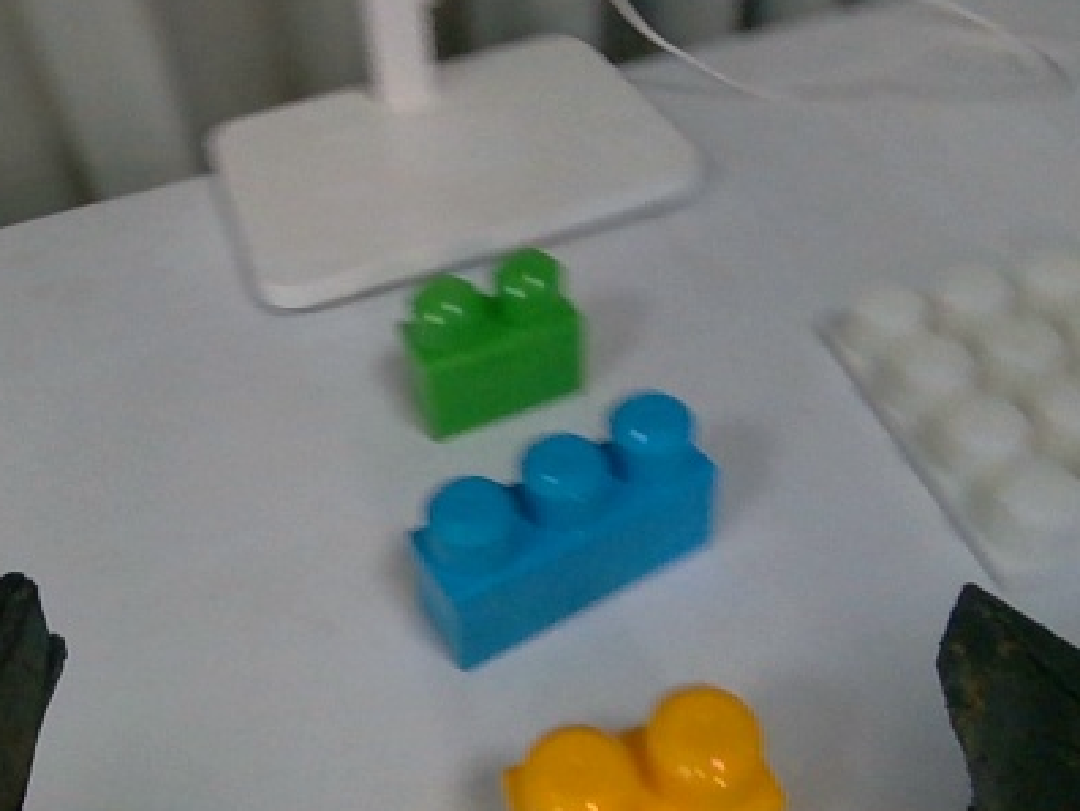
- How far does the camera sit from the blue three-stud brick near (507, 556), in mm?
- 314 millimetres
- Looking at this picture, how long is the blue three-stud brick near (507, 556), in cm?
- 9.7 centimetres
